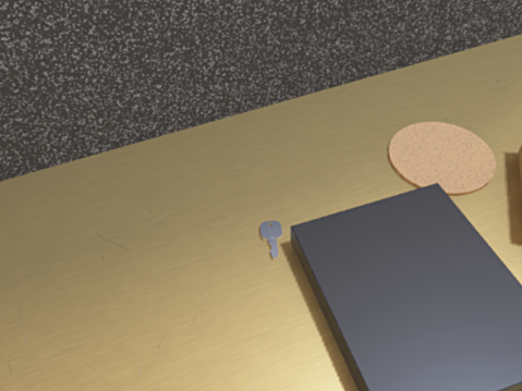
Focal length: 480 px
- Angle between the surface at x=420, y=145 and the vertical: 90 degrees
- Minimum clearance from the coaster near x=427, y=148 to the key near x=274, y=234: 132 millimeters
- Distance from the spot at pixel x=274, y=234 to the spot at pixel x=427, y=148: 189 millimeters
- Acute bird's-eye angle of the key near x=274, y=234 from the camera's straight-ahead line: 2 degrees
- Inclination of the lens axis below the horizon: 50 degrees
